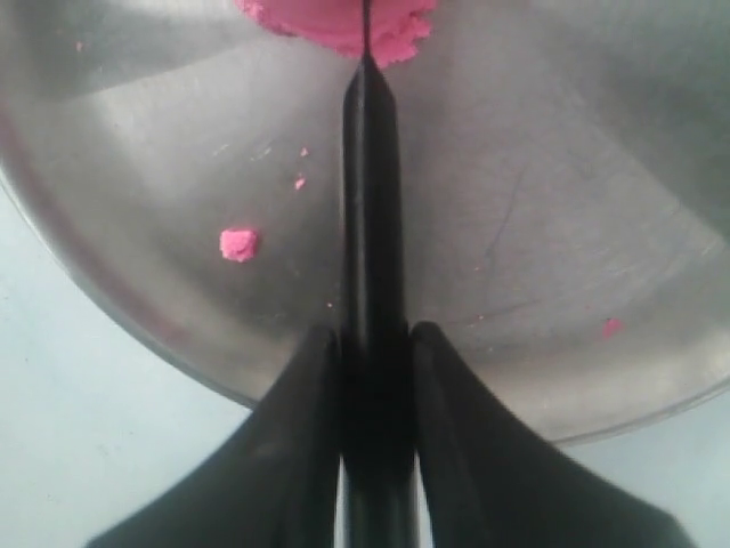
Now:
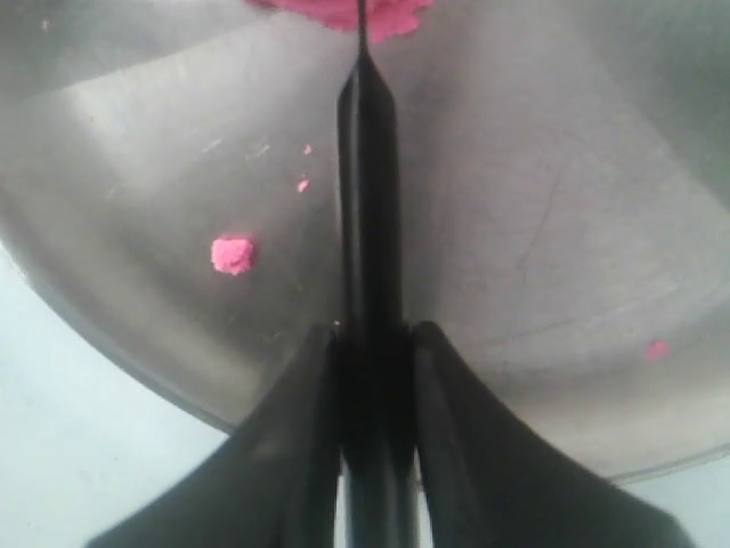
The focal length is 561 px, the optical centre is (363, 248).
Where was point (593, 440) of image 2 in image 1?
[557, 405]
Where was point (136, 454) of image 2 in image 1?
[149, 429]
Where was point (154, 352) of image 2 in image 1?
[170, 329]
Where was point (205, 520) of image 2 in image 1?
on the gripper
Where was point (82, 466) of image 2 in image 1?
[99, 440]
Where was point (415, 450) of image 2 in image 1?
on the gripper
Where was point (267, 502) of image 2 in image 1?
on the gripper
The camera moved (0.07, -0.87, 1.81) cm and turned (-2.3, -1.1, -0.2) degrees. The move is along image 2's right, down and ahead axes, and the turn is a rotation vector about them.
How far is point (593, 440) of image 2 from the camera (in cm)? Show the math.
Match in image 1: (557, 405)
Lens distortion: small
With the camera's turn undone = (557, 405) rotated by (2.3, 1.1, 0.2) degrees = (567, 383)
Parallax in y = 383 - 440 = -57 px
Pixels from centre = 383 - 248 = 135 px
Depth = (focal length * move down - pixels from centre * move ahead) / parallax = (561 * (-0.87) - 135 * 1.81) / (-57) = (-488.07 - 244.35) / (-57) = -732.42 / (-57) = 12.8 cm
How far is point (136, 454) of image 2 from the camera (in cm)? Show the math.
Match in image 1: (149, 429)
Lens distortion: small
With the camera's turn undone = (149, 429) rotated by (2.3, 1.1, 0.2) degrees = (163, 403)
Parallax in y = 403 - 454 = -51 px
Pixels from centre = 403 - 248 = 155 px
Depth = (focal length * move down - pixels from centre * move ahead) / parallax = (561 * (-0.87) - 155 * 1.81) / (-51) = (-488.07 - 280.55) / (-51) = -768.62 / (-51) = 15.1 cm
